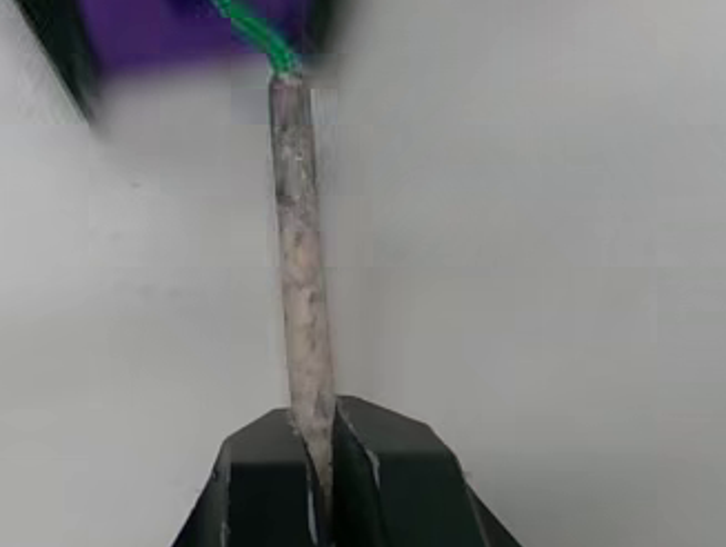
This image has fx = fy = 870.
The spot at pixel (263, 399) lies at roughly 10.2 cm from the camera.
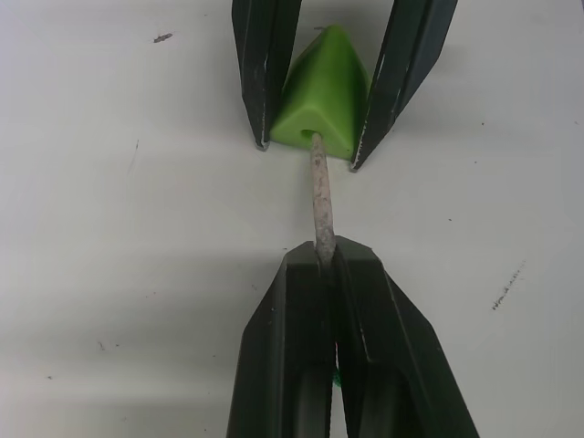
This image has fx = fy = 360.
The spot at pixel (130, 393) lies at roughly 10.2 cm from the camera.
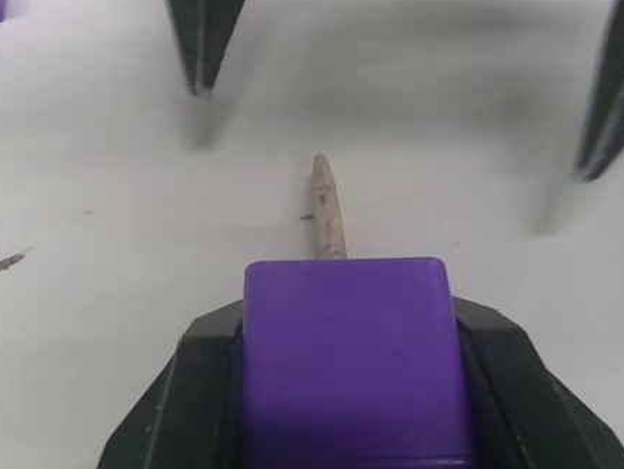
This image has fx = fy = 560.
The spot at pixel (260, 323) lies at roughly 7.4 cm from the camera.
